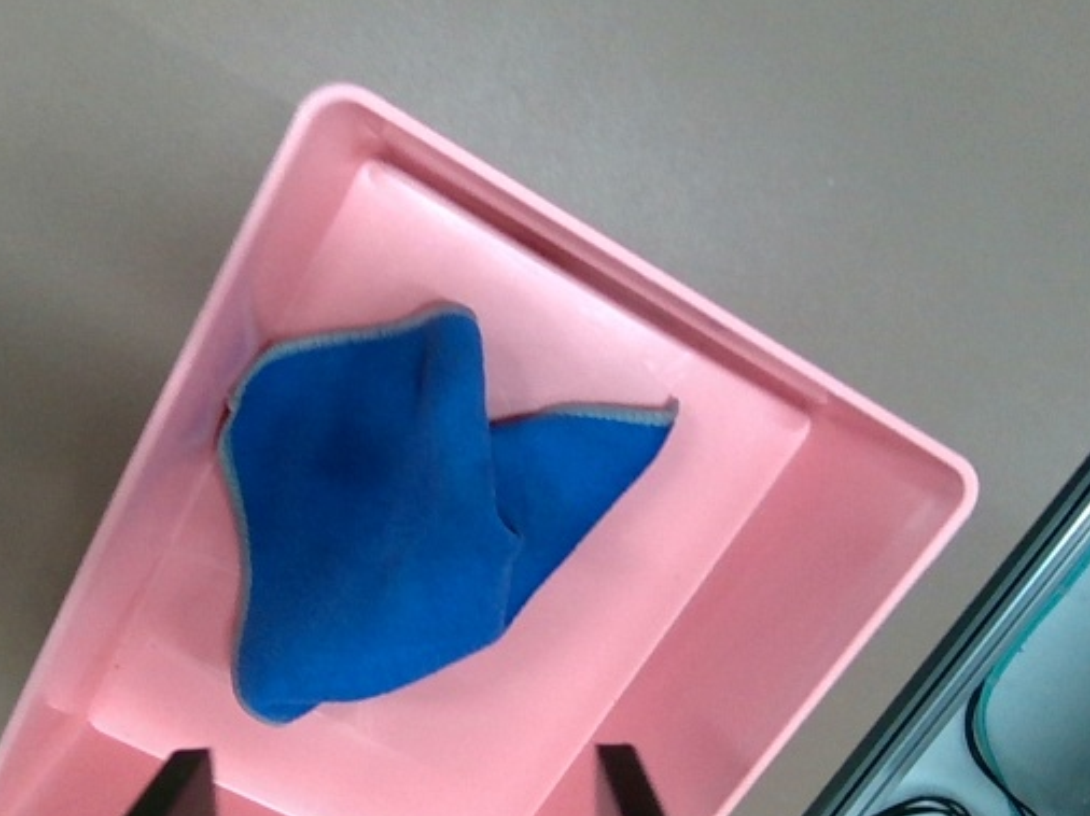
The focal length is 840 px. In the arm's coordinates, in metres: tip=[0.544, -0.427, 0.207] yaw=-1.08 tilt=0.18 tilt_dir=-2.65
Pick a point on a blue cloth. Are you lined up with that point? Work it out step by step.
Blue cloth: at (401, 519)
Where the gripper would land: (427, 508)
Gap right in the image ≈ -0.011 m
Gap up in the image ≈ -0.008 m
Image right, in the arm's axes = (cos(yaw), sin(yaw)) = (cos(-1.08), sin(-1.08)) = (0.471, -0.882)
Image up, in the arm's axes = (-sin(yaw), cos(yaw)) = (0.882, 0.471)
Move = gap right * image right + gap up * image up = -0.011 * (0.471, -0.882) + (-0.008) * (0.882, 0.471) = (-0.012, 0.006) m
New position = tip + move = (0.544, -0.427) + (-0.012, 0.006) = (0.532, -0.421) m
Distance to move = sqrt((-0.012)^2 + 0.006^2) = 0.013 m
Lined up (within 0.02 m)? 0.013 < 0.02, so yes
